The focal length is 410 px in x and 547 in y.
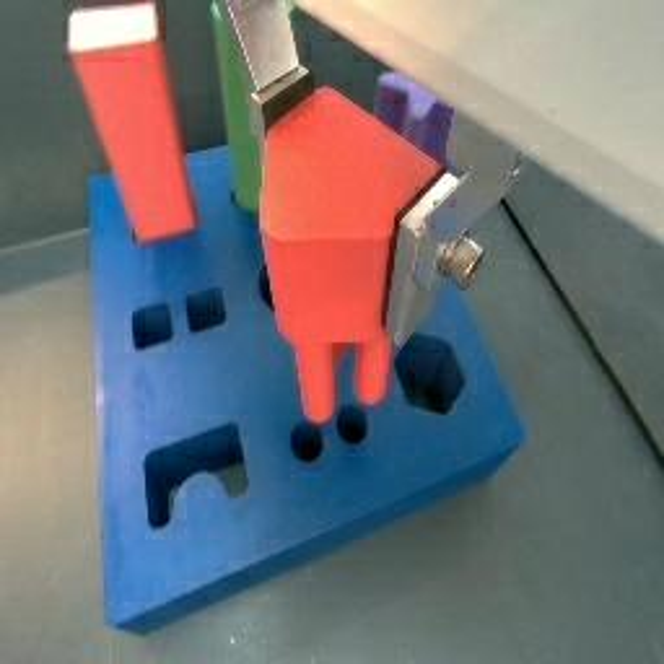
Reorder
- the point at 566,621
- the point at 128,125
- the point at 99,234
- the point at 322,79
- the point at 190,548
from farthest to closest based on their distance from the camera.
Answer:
the point at 322,79
the point at 99,234
the point at 566,621
the point at 128,125
the point at 190,548

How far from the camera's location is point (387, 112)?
20.2 centimetres

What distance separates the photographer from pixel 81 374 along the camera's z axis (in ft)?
0.932

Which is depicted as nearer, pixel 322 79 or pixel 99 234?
pixel 99 234

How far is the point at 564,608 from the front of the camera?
24.3cm

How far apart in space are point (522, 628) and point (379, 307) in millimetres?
200

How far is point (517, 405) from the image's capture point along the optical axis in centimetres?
29.7

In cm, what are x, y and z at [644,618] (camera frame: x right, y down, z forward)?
(19.4, 13.0, 24.4)

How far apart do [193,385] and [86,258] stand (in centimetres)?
16.6

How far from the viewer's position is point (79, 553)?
23.8 centimetres

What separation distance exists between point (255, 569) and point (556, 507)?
200 mm

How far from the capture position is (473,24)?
0.069m

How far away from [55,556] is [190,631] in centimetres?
8.8

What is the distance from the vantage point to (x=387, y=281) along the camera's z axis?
0.124 metres

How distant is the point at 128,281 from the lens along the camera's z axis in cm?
25.8

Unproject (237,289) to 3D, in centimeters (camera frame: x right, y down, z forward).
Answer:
(-5.6, -2.1, 26.1)

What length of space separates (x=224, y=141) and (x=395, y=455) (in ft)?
0.812

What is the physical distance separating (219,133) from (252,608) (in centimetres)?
27.3

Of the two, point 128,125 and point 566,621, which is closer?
point 128,125

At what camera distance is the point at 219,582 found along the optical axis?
0.197 meters

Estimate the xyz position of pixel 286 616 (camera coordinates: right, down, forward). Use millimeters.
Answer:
(-22, 123, 232)

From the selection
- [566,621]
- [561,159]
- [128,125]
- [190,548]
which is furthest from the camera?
[566,621]

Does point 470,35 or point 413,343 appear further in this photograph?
point 413,343
